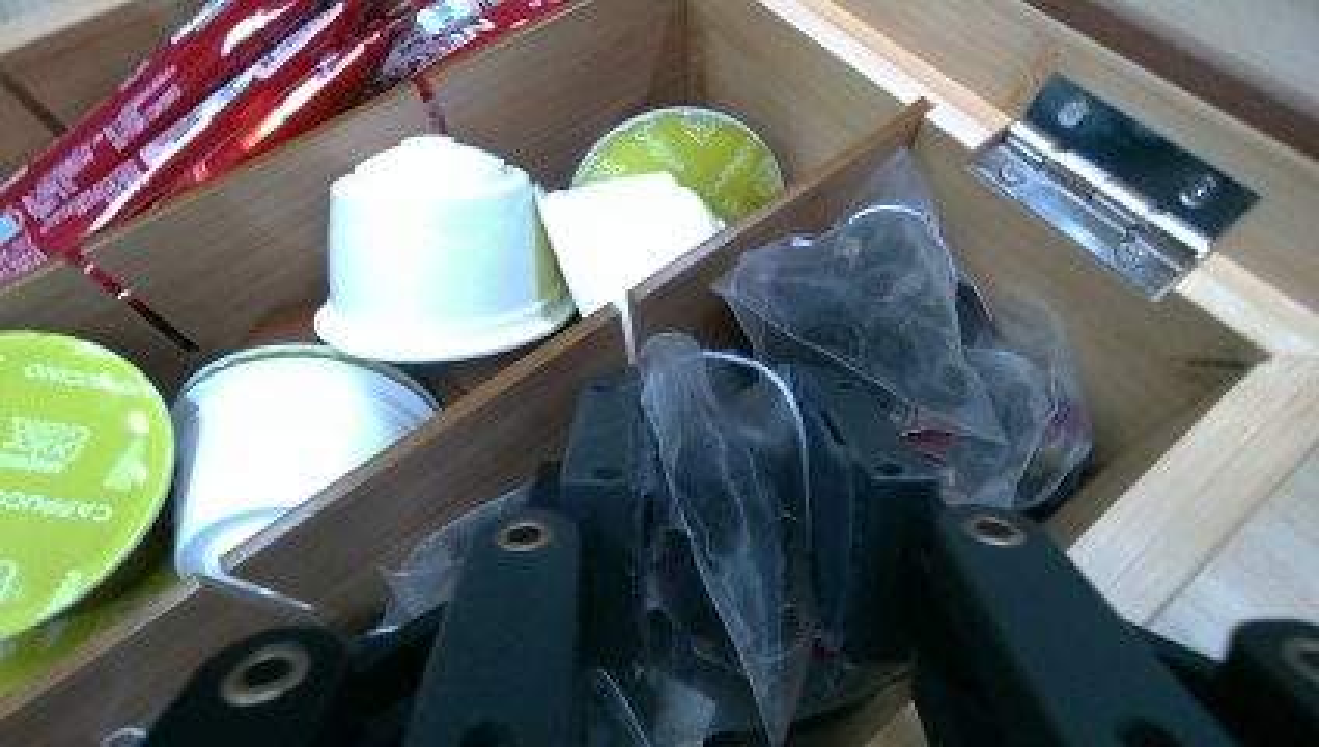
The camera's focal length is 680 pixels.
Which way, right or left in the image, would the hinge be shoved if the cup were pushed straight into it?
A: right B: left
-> A
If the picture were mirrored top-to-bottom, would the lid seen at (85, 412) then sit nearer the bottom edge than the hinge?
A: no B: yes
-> A
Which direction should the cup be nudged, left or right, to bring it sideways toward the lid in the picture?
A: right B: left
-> B
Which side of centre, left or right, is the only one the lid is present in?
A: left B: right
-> A
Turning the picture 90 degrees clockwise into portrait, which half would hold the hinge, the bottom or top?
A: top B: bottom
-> B
